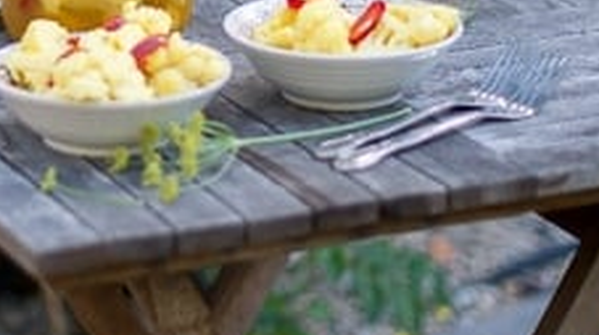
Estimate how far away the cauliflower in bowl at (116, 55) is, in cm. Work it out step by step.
Opposite edges: (7, 83), (221, 54)
Physical size ≈ 20.0 cm
Size in the image = sqrt((221 - 7)^2 + (83 - 54)^2) = 216 px
Focal length ≈ 2230 px
Distance = focal length * physical size / size in the image = 2230 * 20.0 / 216 = 206.5 cm
